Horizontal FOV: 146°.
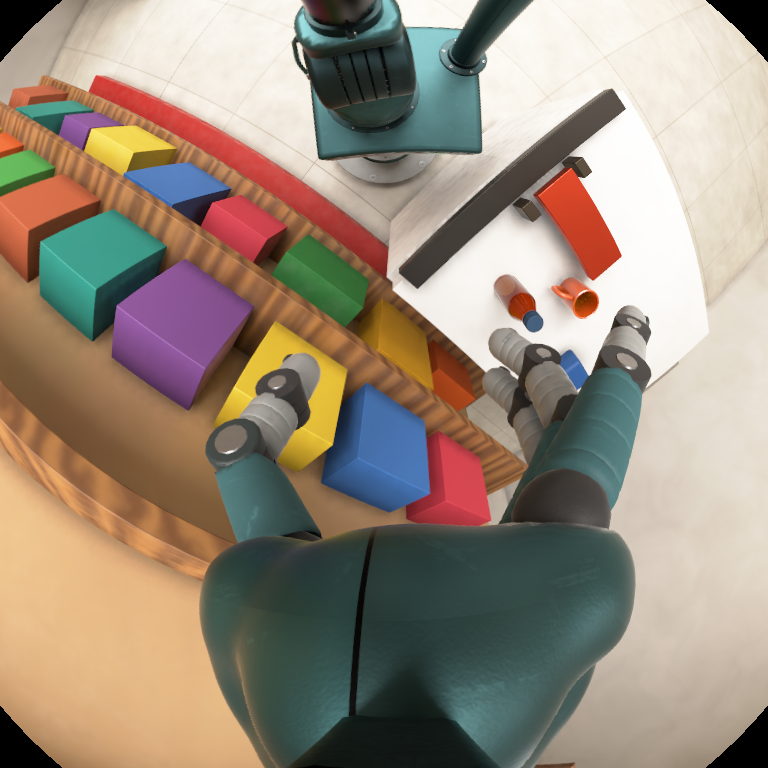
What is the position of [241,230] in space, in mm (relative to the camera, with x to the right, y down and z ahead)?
(-381, -410, 673)

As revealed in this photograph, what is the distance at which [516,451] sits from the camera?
2.286m

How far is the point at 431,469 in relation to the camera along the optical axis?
678 millimetres

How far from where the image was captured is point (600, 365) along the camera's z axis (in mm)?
68

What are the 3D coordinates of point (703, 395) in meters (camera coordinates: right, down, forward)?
(2.041, 0.073, 1.148)

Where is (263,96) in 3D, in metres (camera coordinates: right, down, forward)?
(-0.531, -1.267, 0.821)

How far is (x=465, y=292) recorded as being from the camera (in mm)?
577

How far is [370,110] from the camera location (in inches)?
13.13

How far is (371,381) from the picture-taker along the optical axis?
2.116 ft

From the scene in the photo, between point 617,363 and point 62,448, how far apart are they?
35.4 centimetres

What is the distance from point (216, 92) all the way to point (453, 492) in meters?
1.841

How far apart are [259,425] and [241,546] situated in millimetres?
62

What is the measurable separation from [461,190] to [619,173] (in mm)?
368

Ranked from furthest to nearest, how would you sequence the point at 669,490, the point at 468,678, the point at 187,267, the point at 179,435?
the point at 669,490
the point at 187,267
the point at 179,435
the point at 468,678

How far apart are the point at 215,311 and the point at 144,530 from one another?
0.381 metres

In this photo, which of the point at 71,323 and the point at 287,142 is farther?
the point at 287,142

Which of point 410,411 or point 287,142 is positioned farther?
point 287,142

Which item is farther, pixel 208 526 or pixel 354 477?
pixel 354 477

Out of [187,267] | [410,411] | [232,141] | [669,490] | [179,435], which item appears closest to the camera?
[179,435]

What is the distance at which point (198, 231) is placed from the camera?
1.434 feet

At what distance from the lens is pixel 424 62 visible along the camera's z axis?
0.319m

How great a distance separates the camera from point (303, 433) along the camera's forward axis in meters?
0.457

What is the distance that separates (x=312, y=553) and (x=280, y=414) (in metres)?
0.083
